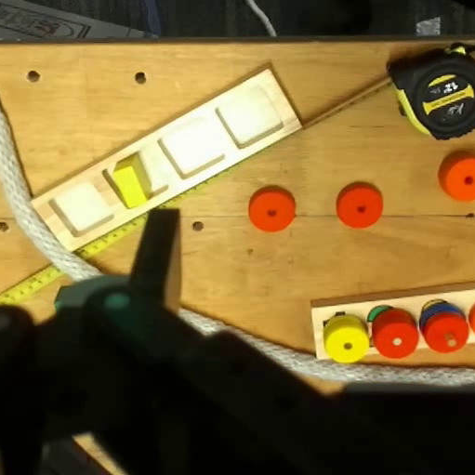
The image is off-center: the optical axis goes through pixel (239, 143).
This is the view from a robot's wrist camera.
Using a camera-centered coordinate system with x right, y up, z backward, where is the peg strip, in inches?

(3.0, -5.6, -22.6)

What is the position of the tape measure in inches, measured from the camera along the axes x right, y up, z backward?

(5.5, 1.3, -18.6)

